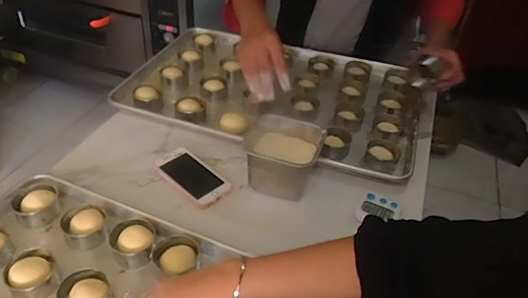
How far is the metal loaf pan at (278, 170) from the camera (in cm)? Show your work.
Opposite edges: (290, 117), (266, 194)
Physical size ≈ 13.2 cm
Apparent size = √((290 − 266)² + (194 − 117)²) = 81 px
Focal length ≈ 440 px
Depth = focal length × physical size ÷ apparent size = 440 × 13.2 ÷ 81 = 71.7 cm
